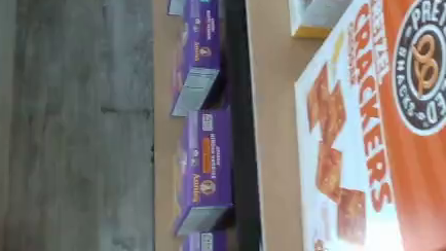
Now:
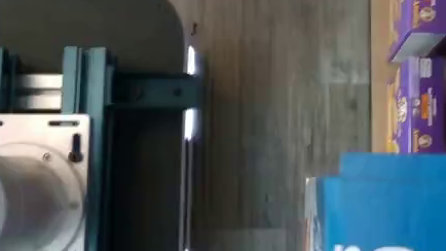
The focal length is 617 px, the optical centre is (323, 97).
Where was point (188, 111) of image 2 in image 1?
out of view
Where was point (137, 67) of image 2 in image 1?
out of view
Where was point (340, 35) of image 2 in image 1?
[122, 209]
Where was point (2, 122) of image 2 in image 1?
out of view
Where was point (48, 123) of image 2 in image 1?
out of view
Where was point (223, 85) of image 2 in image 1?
out of view
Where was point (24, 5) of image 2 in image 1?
out of view
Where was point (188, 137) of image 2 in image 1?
out of view
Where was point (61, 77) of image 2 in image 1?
out of view
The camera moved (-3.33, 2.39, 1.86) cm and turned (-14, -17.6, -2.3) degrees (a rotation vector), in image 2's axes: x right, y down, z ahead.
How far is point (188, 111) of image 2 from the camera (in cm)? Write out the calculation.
Same point in image 1: out of view, so can't triangulate
Depth by eye ≈ 73.4 cm
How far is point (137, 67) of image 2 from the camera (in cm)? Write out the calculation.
Same point in image 1: out of view, so can't triangulate
Depth by eye ≈ 73.2 cm
